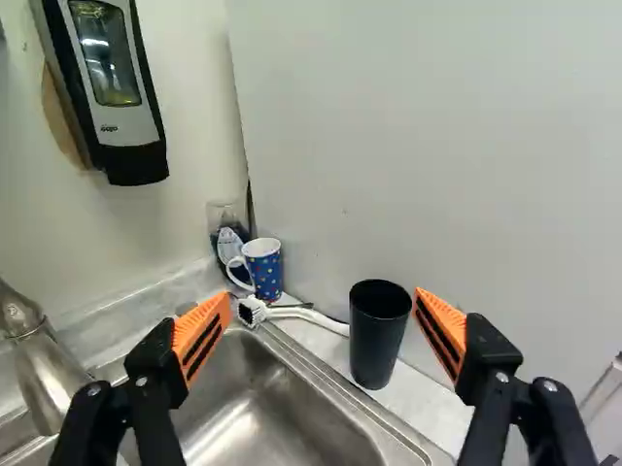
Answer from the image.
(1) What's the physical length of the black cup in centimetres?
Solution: The object referred to as the black cup is roughly 18.2cm long.
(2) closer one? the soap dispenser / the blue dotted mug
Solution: Between the soap dispenser and the blue dotted mug, the one that comes first in depth is the soap dispenser.
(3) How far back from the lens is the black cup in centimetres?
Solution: The black cup sits 32.0cm from the camera.
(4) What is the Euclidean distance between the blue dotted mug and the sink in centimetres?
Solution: The real-world distance between the blue dotted mug and the sink is approximately 31.9cm.
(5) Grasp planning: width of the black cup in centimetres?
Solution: Edge to edge, the black cup spans 7.9cm.
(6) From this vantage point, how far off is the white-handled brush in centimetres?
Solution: The camera is separated from the white-handled brush by 51.4cm.
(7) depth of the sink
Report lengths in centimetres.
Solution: Measured from the camera, the sink is 52.7cm away.
